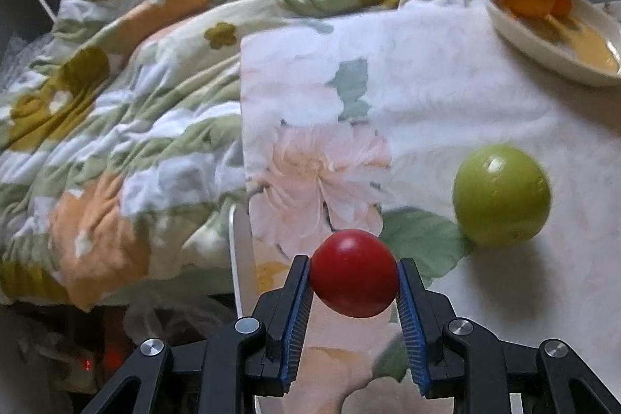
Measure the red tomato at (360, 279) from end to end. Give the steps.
Actual span ≈ 3.2 cm
Edges: (321, 245), (389, 304)
Apparent span = √((389 - 321)² + (304 - 245)²) = 90 px
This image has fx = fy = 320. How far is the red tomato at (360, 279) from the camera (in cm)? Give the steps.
Depth = focal length × actual span / apparent span = 320 × 3.2 / 90 = 11.4 cm
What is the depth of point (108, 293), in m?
0.390
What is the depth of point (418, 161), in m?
0.201
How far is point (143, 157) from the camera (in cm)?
44.0
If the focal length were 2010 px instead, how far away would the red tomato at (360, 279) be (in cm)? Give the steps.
Depth = focal length × actual span / apparent span = 2010 × 3.2 / 90 = 71.5 cm
